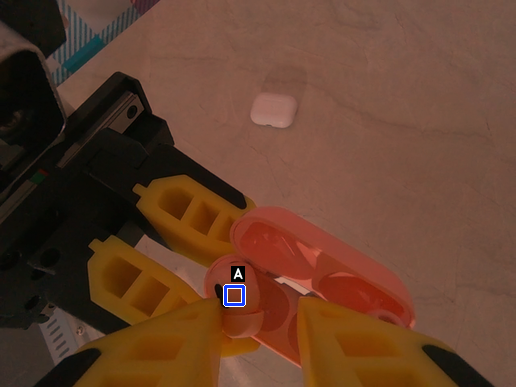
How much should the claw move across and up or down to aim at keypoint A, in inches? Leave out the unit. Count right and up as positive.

[-0.3, 0.2]

